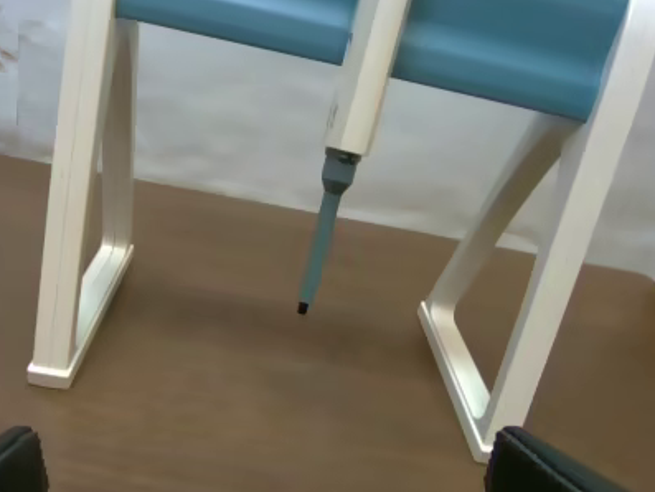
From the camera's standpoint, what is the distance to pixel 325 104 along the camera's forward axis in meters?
0.599

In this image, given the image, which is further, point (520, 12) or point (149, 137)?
point (149, 137)

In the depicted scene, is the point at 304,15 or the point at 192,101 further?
the point at 192,101

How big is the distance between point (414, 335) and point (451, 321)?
33 millimetres

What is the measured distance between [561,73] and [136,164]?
0.447 m

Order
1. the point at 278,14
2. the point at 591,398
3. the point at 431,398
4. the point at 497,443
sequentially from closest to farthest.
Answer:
the point at 497,443
the point at 278,14
the point at 431,398
the point at 591,398

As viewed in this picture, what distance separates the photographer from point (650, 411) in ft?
1.531

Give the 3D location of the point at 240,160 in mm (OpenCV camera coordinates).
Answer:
(-101, -96, 612)

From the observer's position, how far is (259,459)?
30.8 cm

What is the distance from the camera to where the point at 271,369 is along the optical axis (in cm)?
38.2

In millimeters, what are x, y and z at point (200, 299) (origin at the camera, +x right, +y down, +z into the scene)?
(-105, 44, 433)

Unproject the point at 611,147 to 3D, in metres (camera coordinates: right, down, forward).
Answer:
(0.152, -0.053, 0.313)

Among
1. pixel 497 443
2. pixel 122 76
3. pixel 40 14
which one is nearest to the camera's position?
pixel 497 443

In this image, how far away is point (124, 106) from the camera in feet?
1.163

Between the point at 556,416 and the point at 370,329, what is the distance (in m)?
0.154

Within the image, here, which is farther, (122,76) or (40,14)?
(40,14)

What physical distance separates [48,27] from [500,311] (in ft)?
1.755

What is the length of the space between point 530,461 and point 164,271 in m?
0.405

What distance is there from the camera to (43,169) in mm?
560

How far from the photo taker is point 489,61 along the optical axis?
30.1cm

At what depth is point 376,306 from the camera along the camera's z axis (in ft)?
1.633

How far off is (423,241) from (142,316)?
0.365 m

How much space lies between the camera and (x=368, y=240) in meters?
0.620
